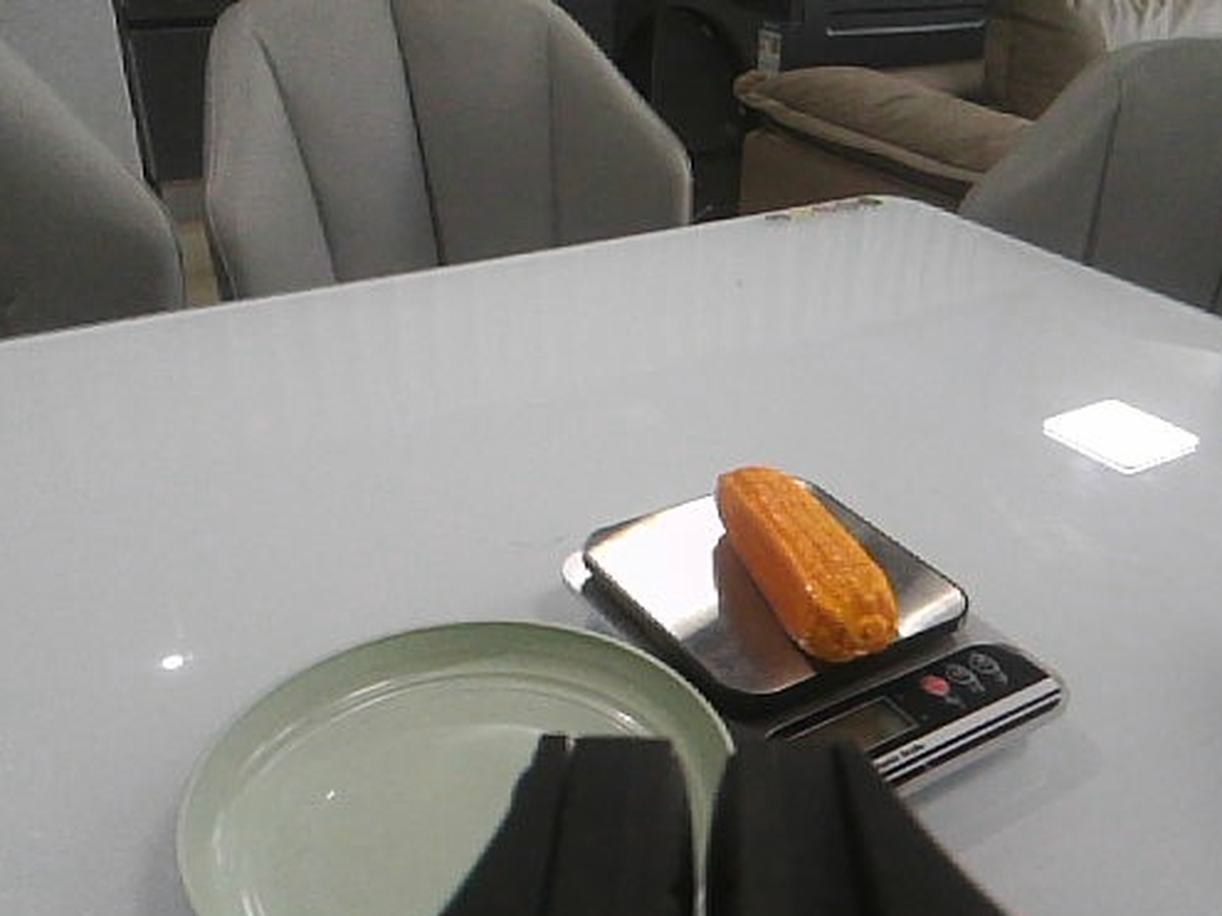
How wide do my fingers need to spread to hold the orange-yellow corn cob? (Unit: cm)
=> 4.5
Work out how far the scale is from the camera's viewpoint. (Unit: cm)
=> 50.8
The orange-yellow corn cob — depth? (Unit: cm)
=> 48.0
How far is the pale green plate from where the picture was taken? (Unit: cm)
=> 45.4
